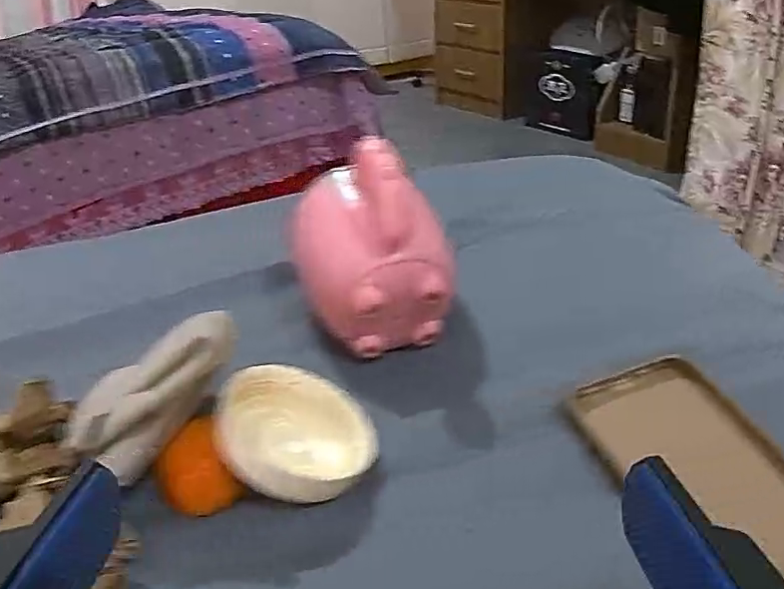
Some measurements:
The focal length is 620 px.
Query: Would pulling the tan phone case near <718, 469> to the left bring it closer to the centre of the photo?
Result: yes
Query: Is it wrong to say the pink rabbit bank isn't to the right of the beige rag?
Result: yes
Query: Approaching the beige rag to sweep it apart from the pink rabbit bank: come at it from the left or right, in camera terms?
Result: right
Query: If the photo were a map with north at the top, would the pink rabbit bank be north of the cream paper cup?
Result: yes
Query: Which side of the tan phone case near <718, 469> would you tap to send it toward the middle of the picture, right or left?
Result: right
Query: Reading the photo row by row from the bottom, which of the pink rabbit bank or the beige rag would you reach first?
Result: the beige rag
